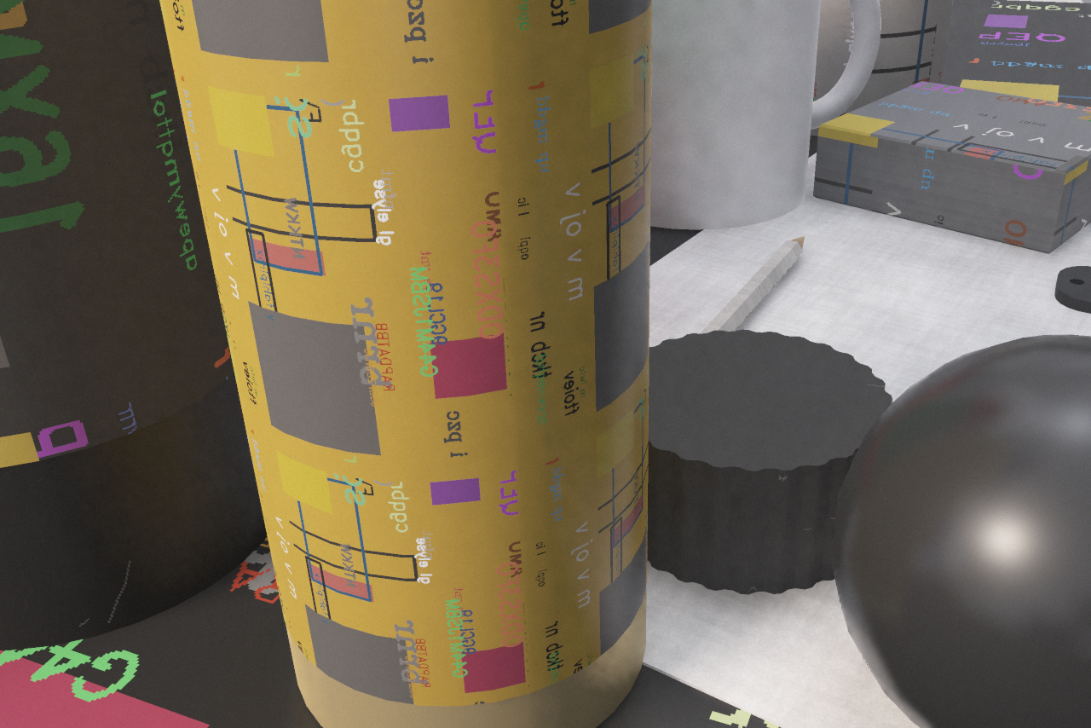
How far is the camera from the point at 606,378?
0.495ft

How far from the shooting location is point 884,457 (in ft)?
0.511

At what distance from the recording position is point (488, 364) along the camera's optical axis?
5.45 inches

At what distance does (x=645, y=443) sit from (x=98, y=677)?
0.357 feet

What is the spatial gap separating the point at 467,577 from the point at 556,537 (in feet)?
0.046

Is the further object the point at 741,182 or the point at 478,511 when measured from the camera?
the point at 741,182

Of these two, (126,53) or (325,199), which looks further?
(126,53)

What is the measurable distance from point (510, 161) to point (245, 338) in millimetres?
47

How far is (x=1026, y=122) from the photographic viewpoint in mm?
375

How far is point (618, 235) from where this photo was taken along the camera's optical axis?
144mm

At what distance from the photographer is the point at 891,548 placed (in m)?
0.148

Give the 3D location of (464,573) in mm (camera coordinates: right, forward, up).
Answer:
(-11, 153, -30)

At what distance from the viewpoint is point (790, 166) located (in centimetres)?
37.4

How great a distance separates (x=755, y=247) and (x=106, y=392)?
227 millimetres

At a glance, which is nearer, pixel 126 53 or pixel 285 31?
pixel 285 31

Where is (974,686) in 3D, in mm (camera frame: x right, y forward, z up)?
(56, 141, -42)

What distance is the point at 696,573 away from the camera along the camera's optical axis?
0.210 meters
